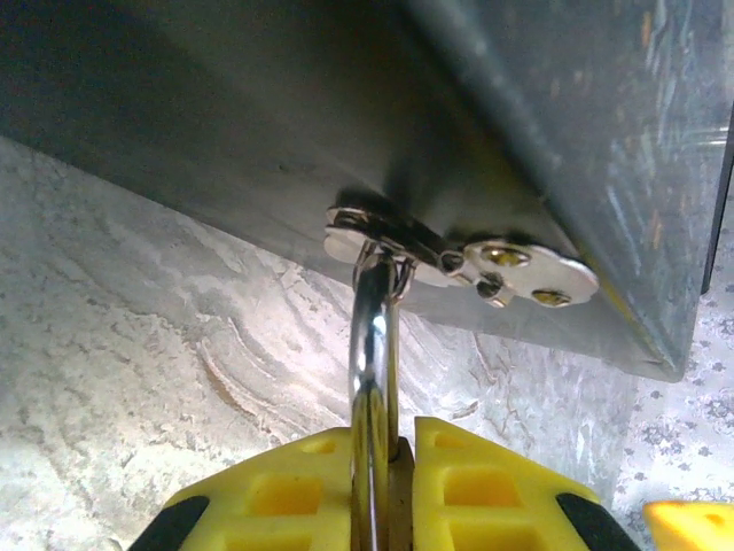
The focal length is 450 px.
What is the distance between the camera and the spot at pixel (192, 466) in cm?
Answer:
10.8
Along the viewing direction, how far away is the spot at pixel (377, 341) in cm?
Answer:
6.4
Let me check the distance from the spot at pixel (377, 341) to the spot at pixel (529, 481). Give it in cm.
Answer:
3.0
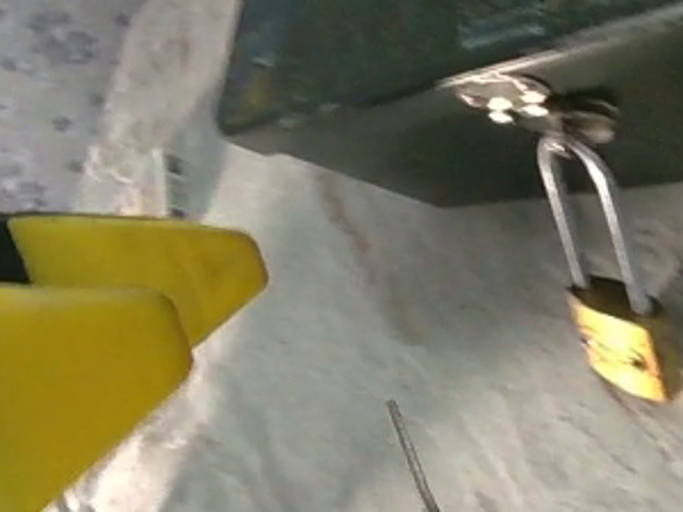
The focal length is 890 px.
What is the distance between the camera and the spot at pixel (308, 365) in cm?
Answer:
36.4
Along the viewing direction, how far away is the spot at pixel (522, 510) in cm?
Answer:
25.4
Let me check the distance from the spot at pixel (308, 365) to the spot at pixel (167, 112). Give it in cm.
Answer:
24.9
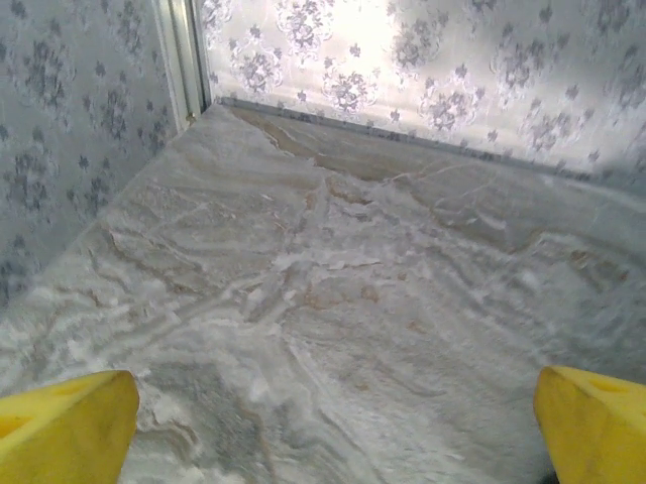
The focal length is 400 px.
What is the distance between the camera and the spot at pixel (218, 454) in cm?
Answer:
22.0
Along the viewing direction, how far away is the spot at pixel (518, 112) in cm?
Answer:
43.2
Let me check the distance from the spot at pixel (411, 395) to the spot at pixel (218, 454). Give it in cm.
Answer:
12.2
